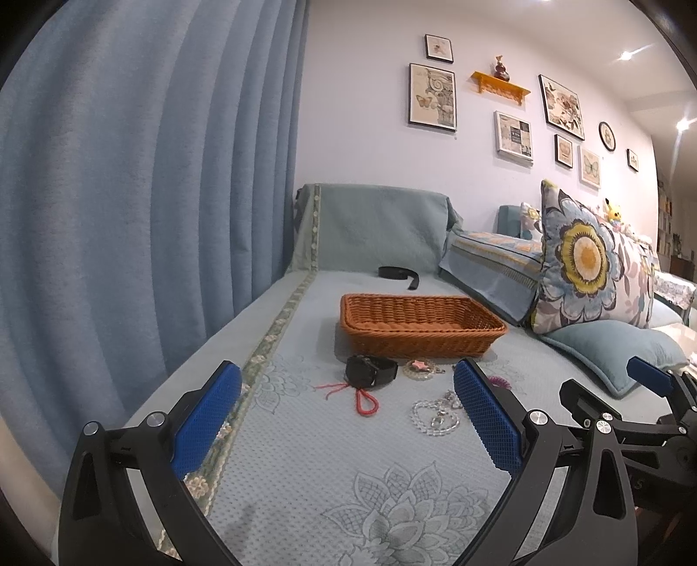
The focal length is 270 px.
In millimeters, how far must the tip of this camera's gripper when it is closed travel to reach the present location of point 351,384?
247

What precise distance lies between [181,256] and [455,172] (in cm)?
149.1

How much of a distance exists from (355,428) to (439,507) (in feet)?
0.438

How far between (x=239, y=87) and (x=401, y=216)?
3.171 feet

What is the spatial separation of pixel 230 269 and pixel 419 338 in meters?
0.570

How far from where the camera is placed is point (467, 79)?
1231 millimetres

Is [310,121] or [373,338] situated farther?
[310,121]

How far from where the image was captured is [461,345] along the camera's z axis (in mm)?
411

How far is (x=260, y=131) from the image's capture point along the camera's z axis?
0.812 meters

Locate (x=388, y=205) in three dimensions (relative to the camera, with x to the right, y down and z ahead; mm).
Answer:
(205, -416, 1307)

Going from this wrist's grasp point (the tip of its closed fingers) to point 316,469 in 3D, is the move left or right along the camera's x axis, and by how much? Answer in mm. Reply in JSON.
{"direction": "left", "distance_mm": 30}

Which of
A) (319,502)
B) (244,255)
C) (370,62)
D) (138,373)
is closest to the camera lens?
(319,502)

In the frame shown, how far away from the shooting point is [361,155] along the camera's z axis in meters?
1.390

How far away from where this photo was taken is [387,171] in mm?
1411

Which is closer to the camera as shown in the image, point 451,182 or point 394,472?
point 394,472

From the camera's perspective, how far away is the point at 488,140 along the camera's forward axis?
1346 mm

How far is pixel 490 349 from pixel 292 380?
1.226ft

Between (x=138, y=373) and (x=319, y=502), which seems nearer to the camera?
(x=319, y=502)

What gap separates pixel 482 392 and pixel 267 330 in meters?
0.502

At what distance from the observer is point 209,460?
0.199 m

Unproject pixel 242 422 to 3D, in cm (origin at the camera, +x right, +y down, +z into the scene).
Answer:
(-12.3, 15.6, 26.6)

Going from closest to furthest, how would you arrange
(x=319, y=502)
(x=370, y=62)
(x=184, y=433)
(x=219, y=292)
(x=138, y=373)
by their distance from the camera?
1. (x=184, y=433)
2. (x=319, y=502)
3. (x=138, y=373)
4. (x=219, y=292)
5. (x=370, y=62)

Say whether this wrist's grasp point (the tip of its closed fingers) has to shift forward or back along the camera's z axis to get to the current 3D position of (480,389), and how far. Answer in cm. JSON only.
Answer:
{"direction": "back", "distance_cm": 4.5}

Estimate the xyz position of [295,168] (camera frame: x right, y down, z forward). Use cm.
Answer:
(-30.4, -68.0, 140.5)

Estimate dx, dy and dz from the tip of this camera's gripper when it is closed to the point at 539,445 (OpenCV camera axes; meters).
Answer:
(0.053, 0.009, -0.081)

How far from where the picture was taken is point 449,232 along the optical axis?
131.3 centimetres

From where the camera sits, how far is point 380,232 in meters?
1.302
